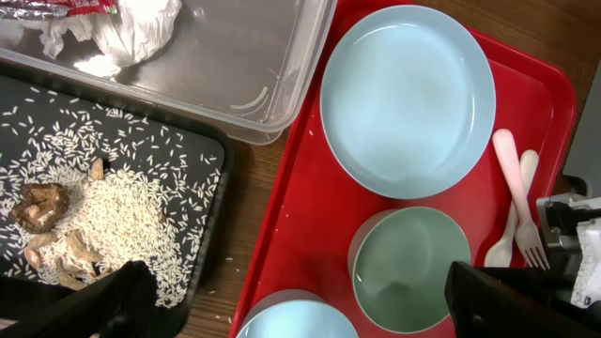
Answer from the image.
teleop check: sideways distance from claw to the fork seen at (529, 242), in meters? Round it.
Roughly 0.25 m to the right.
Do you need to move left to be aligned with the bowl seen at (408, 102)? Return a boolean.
False
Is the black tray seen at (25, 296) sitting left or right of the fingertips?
Left, judging by the image.
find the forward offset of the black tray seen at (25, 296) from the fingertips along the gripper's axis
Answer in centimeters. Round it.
Estimated 11 cm.
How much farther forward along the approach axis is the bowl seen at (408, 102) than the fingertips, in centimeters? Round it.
Around 24 cm to go.
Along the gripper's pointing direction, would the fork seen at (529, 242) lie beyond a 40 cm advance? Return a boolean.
False
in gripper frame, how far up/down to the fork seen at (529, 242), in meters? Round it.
You'd move 0.15 m down.
